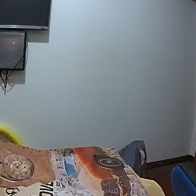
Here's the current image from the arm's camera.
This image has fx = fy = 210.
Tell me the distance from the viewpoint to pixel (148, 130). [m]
The depth is 2.034 meters.

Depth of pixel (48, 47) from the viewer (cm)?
It's roughly 157.2 centimeters from the lens.

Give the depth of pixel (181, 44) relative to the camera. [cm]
Estimated at 207.9 centimeters.

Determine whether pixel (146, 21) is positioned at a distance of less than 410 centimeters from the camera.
yes

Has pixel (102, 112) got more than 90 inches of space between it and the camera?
no

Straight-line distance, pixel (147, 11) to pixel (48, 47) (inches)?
Roughly 40.4 inches.

